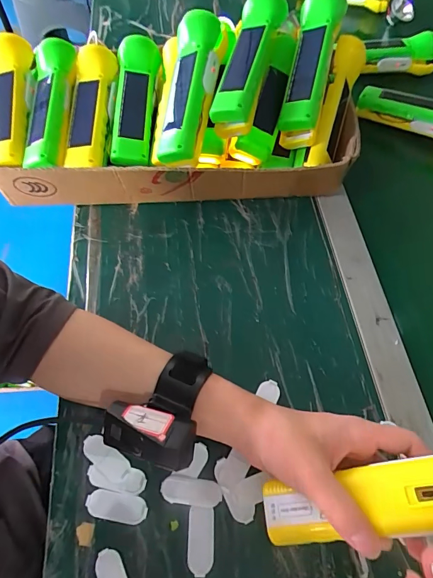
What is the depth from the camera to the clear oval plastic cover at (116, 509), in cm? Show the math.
Edge pixels: (86, 500), (147, 512)
True size across the view ≈ 5.1 cm
Size in the image = √((147 - 86)² + (512 - 500)²) = 62 px
Focal length ≈ 370 px
Distance from the camera = focal length · true size / size in the image = 370 · 5.1 / 62 = 30.4 cm
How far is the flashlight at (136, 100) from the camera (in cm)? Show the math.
Edge pixels: (141, 34), (131, 166)
True size across the view ≈ 15.3 cm
Size in the image = √((141 - 131)² + (166 - 34)²) = 132 px
Distance from the camera = focal length · true size / size in the image = 370 · 15.3 / 132 = 42.9 cm
